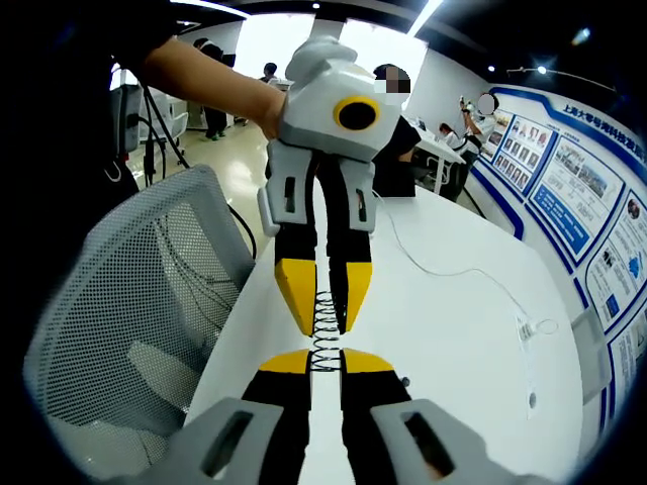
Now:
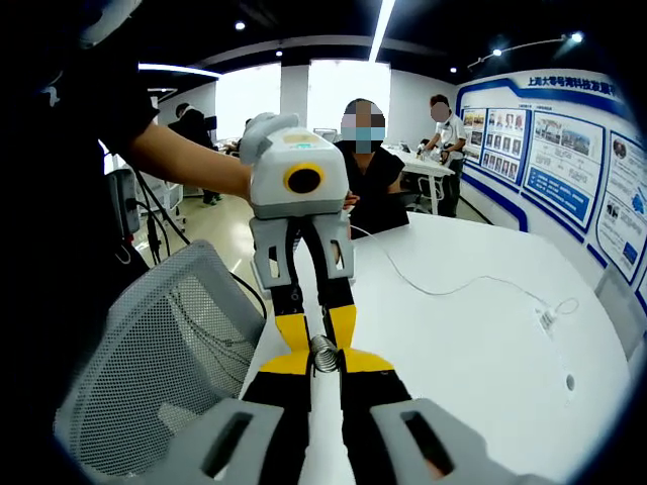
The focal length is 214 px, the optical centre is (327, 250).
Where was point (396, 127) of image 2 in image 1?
[418, 103]
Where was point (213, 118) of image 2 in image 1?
[232, 56]
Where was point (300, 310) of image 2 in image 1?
[312, 257]
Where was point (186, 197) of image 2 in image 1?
[189, 129]
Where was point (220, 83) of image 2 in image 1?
[247, 23]
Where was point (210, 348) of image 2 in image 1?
[190, 285]
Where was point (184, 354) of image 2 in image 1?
[163, 290]
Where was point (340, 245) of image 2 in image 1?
[364, 196]
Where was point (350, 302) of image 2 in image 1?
[367, 259]
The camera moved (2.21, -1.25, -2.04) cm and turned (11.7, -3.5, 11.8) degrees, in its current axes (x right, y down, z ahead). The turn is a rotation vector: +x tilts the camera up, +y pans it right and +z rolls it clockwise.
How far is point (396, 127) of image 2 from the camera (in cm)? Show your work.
In image 1: (418, 103)
Lens distortion: too large to triangulate
Estimated depth: about 376.9 cm
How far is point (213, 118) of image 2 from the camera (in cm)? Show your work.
In image 1: (232, 56)
Lens distortion: too large to triangulate
Estimated depth: about 378.8 cm
